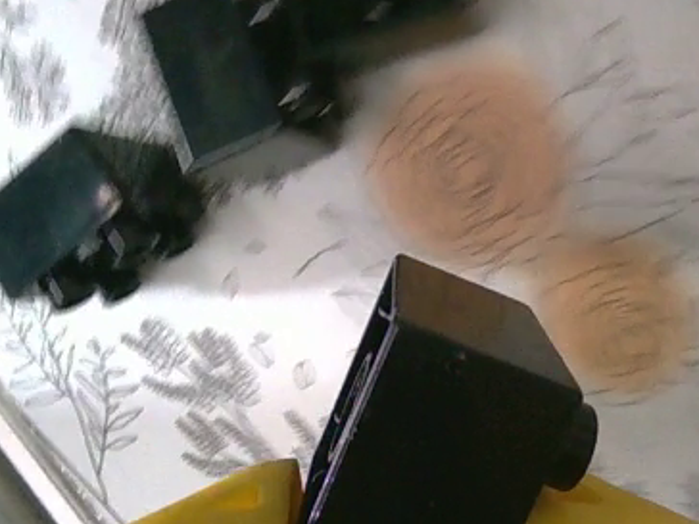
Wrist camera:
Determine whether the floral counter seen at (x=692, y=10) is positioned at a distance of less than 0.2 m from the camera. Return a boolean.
True
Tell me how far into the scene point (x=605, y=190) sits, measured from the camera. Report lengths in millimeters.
140 mm.
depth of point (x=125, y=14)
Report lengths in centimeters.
16.8 cm.
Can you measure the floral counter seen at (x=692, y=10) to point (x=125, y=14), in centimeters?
12.0 cm.
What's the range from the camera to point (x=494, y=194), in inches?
5.8 in.
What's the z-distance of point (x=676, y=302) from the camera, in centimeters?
13.7 cm.
